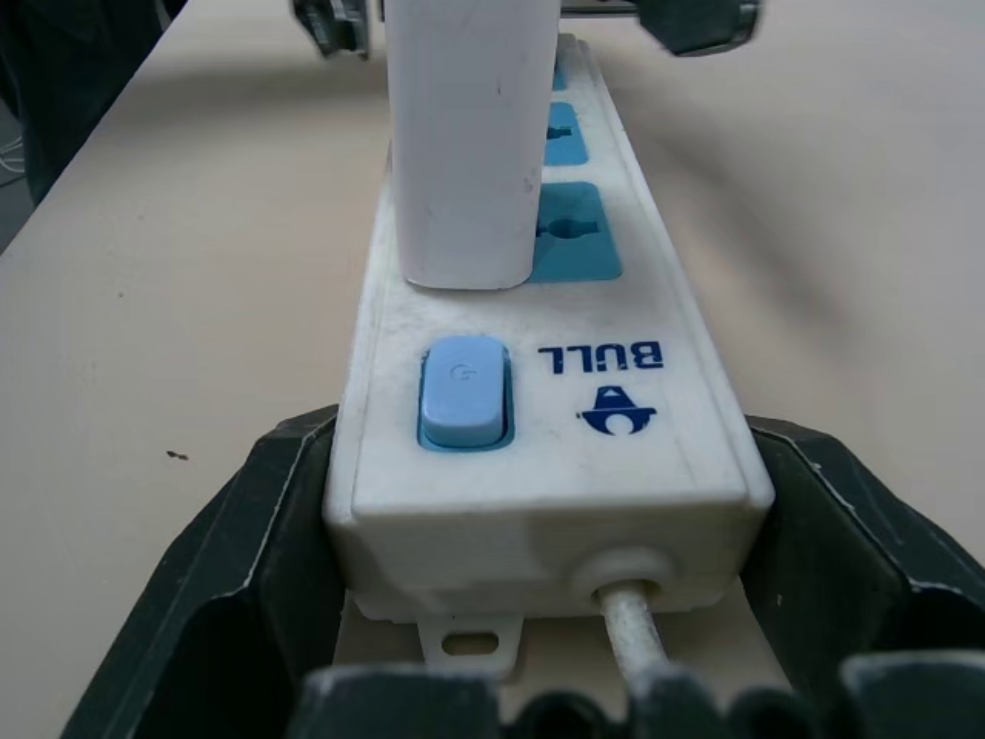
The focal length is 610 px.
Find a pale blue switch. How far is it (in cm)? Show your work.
Pixel: (464, 388)
Edge pixels: (422, 391), (504, 391)
Size in pixels = 504 - 422 = 82 px
Actual size ≈ 1.1 cm
Distance = focal length * actual size / size in pixels = 610 * 1.1 / 82 = 8.2 cm
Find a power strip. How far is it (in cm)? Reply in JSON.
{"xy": [621, 470], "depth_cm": 7.3}
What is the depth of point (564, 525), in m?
0.072
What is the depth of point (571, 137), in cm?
13.8
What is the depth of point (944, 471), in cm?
11.1
